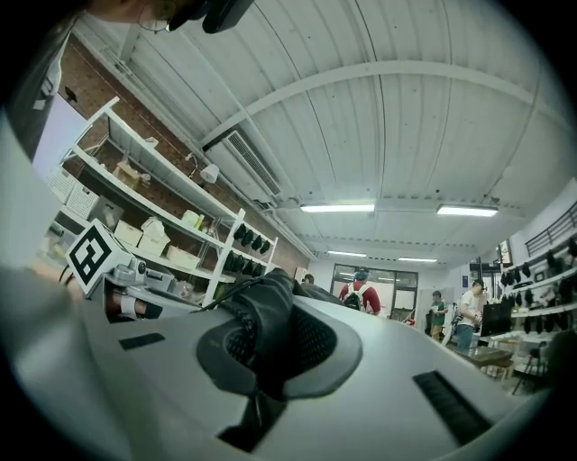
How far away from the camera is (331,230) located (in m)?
3.875

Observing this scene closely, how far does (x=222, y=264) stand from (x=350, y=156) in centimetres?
224.6

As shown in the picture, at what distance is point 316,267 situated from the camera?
557.2 centimetres

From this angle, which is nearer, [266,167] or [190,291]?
[190,291]

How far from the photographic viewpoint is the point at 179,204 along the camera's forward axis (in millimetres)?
1677

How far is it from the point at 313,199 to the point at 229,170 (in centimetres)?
170.0

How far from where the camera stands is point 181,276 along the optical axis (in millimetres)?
1674

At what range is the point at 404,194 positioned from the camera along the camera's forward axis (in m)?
1.845

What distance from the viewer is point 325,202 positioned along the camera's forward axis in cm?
274.9

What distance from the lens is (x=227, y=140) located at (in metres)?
1.537

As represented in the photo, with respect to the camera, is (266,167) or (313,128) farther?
(266,167)

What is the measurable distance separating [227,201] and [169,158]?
1.212m

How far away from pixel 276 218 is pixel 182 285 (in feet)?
7.500

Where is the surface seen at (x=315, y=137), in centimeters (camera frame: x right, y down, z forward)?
(36.1, -117.4, 154.1)

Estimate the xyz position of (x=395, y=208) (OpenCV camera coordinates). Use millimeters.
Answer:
(1792, -339, 1924)

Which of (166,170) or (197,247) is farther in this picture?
(197,247)

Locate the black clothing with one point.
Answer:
[261,315]

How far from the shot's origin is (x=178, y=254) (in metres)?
1.166
